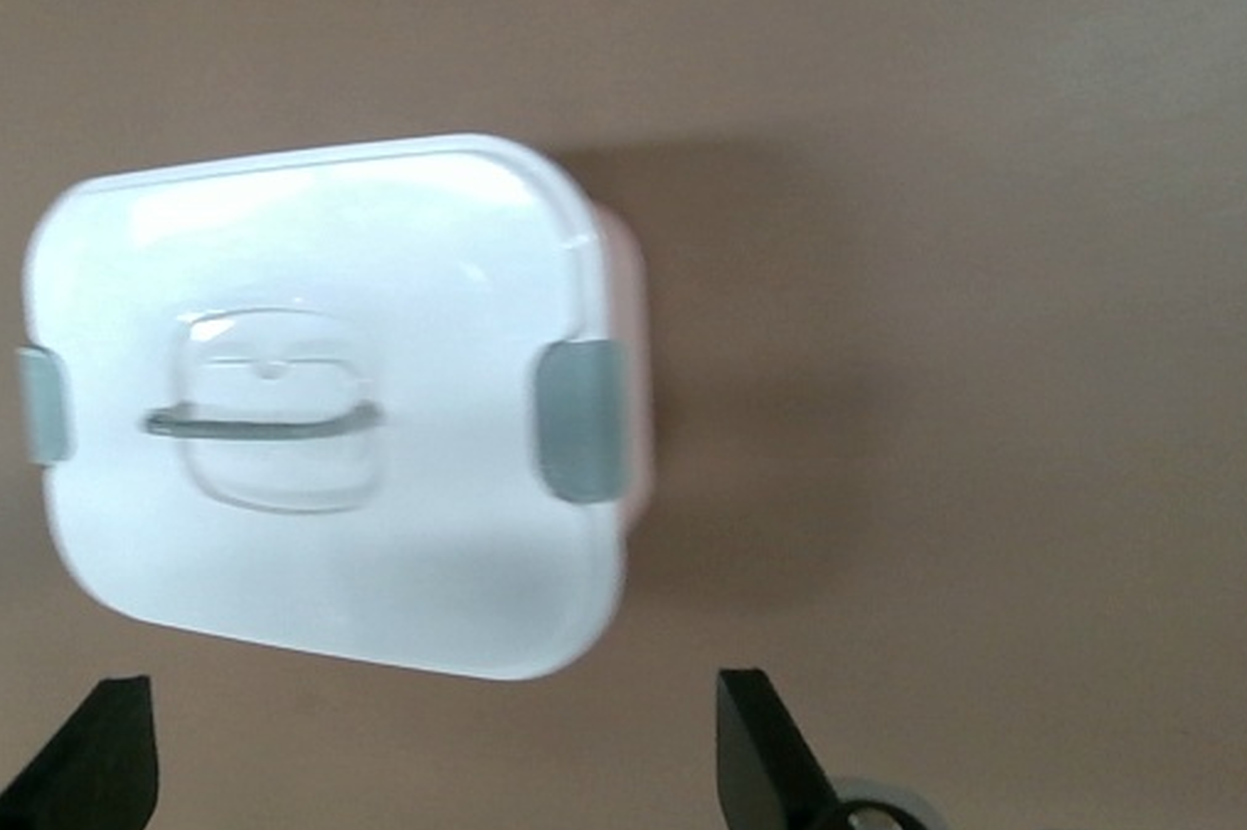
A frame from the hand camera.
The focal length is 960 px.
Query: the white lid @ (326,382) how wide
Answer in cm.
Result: 24.0
